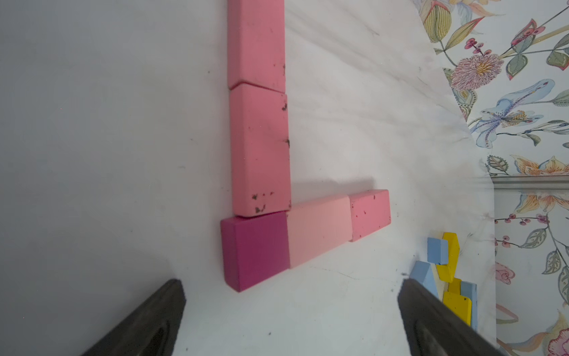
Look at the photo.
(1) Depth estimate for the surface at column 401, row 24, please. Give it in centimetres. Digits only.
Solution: 26.7
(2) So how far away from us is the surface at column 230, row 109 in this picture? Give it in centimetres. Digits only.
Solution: 11.6
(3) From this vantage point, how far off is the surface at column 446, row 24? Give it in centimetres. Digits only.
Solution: 35.9
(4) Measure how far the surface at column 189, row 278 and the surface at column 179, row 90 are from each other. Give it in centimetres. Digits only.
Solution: 7.9
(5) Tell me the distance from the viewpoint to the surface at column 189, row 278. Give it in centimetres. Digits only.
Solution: 10.5
